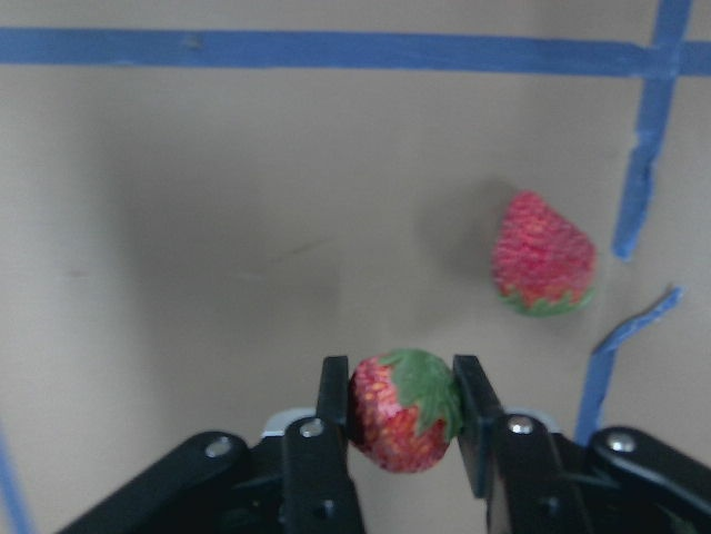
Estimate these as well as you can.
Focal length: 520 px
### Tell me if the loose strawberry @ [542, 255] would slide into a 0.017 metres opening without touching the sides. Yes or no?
No

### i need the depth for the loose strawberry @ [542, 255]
About 15 centimetres

